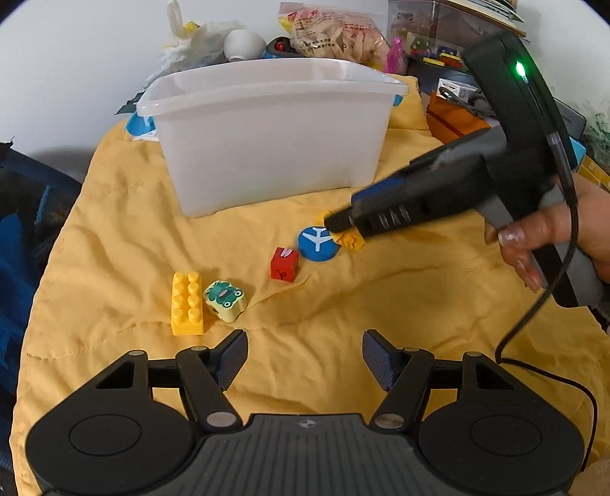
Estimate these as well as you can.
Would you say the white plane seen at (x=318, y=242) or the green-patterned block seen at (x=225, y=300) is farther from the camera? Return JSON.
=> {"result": "white plane"}
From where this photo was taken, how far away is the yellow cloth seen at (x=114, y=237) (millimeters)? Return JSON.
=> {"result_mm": 244}
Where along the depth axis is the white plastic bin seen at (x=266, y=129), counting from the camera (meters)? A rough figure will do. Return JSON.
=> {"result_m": 0.24}
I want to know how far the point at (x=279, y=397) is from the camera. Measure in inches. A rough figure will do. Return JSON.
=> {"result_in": 7}
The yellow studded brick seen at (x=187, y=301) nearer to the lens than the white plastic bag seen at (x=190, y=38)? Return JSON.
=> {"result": true}
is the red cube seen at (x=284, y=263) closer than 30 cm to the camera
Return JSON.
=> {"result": true}
